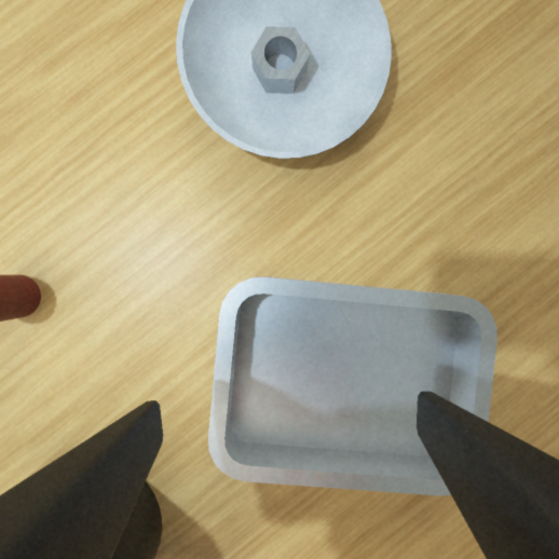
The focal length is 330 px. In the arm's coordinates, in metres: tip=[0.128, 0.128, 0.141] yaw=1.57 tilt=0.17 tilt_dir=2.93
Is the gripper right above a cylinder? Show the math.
Cylinder: pixel (7, 298)
Where the gripper would land: (282, 366)
Offset right in the picture ≈ -0.130 m
Offset up in the picture ≈ 0.045 m
Picture right, in the arm's axes = (cos(yaw), sin(yaw)) = (cos(1.57), sin(1.57)) = (0.001, 1.000)
Picture up, in the arm's axes = (-sin(yaw), cos(yaw)) = (-1.000, 0.001)
Move = offset right × picture right + offset up × picture up = -0.130 × (0.001, 1.000) + 0.045 × (-1.000, 0.001) = (-0.045, -0.130) m
New position = tip + move = (0.128, 0.128) + (-0.045, -0.130) = (0.083, -0.002) m
Length of the move = √((-0.045)² + (-0.130)²) = 0.138 m
Lined up (within 0.02 m)? 0.138 ≥ 0.02, so no
